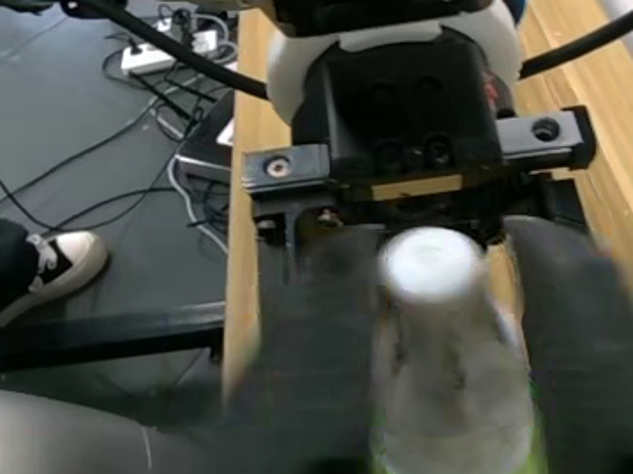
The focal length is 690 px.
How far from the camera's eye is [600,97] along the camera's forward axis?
1.504 feet

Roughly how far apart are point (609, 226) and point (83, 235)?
3.012 feet

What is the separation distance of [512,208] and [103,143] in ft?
4.084

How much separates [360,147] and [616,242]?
11.04 inches

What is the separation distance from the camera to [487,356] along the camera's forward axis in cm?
11.0

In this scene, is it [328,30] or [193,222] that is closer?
[328,30]

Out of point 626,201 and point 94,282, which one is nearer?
point 626,201

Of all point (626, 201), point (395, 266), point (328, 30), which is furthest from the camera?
point (626, 201)

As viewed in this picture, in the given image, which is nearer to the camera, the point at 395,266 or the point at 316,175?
the point at 395,266

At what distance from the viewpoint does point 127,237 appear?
1.176 m

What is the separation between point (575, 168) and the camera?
0.161 m

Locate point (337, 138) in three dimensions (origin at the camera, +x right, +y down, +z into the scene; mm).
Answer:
(5, -22, 156)

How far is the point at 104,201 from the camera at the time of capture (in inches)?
48.26

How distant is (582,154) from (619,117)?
0.328 m

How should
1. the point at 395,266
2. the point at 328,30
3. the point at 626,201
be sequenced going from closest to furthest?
the point at 395,266 → the point at 328,30 → the point at 626,201

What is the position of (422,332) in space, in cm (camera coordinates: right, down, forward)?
(1.6, 1.4, 10.3)

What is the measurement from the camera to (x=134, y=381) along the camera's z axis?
0.996m

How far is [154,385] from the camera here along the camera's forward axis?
3.252 ft

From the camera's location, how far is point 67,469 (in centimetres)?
39.4

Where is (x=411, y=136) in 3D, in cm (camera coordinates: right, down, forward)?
(2.1, -2.2, 15.2)

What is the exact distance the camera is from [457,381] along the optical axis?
0.110 metres

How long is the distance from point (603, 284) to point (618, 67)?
462mm

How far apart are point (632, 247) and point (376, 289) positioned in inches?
13.53
